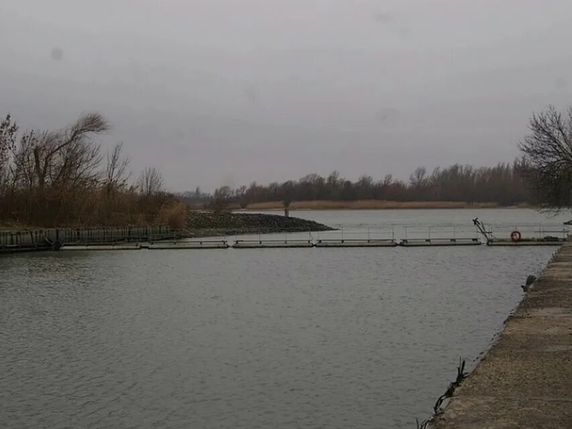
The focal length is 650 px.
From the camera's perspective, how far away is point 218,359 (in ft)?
38.6

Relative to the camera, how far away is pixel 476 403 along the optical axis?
7.02m

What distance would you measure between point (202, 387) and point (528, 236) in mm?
44867

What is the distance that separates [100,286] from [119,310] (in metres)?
6.01

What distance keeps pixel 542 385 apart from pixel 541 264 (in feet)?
73.7

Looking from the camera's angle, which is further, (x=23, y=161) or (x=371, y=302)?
(x=23, y=161)

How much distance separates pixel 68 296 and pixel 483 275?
14880mm

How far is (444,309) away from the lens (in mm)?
16714

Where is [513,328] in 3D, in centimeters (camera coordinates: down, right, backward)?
(197, 391, -1118)

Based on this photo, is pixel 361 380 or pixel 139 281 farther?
pixel 139 281

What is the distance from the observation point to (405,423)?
825 centimetres

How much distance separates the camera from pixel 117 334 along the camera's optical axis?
14.2 meters

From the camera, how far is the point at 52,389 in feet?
32.7

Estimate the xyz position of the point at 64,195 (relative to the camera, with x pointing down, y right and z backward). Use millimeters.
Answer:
(-1468, -17073, -49862)

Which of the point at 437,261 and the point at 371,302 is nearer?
the point at 371,302

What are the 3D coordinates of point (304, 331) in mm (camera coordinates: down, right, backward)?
(2559, 410, -14189)

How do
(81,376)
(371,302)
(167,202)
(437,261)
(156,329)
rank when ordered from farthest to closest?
(167,202) → (437,261) → (371,302) → (156,329) → (81,376)

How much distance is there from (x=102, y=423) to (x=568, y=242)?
28.6m

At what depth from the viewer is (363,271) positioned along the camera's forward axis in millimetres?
27212

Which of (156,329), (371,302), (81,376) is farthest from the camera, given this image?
(371,302)

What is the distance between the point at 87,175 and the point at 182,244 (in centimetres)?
1194

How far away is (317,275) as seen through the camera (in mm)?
26394

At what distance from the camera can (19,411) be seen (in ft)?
29.6
